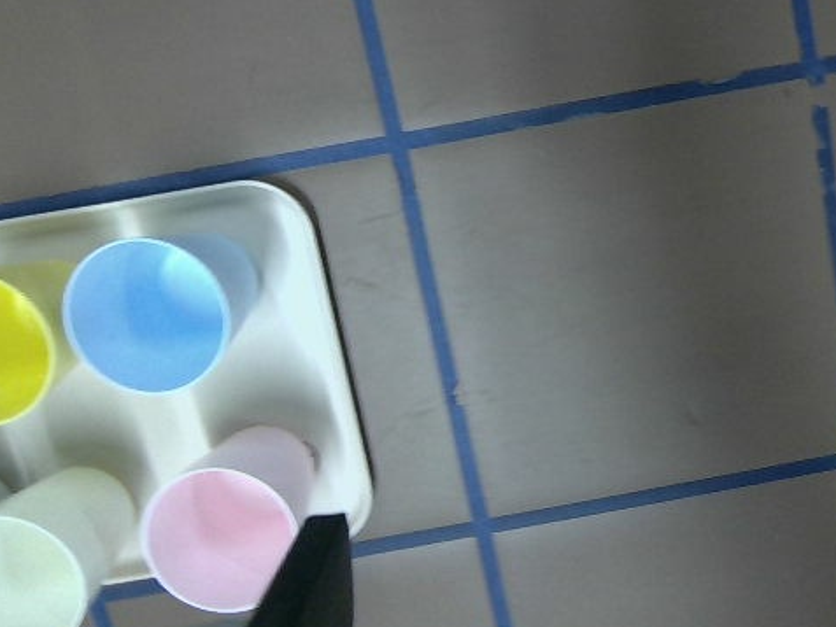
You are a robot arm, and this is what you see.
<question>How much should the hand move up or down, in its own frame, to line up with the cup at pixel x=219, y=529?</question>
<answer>12.4cm down</answer>
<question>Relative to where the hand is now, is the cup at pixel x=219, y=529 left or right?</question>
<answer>Left</answer>
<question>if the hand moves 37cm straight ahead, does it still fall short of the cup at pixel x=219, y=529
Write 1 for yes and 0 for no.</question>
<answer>0</answer>
